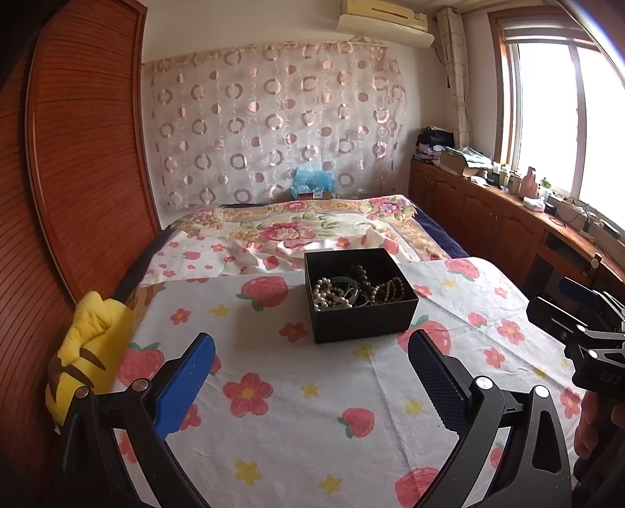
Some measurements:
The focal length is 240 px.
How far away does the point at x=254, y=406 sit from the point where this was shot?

~0.215 m

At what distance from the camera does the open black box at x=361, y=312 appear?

~0.264 m

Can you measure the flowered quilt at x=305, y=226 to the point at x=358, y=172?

~1.146 m

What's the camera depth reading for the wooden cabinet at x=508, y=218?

~1.081 m

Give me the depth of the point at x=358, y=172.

~2.050 m

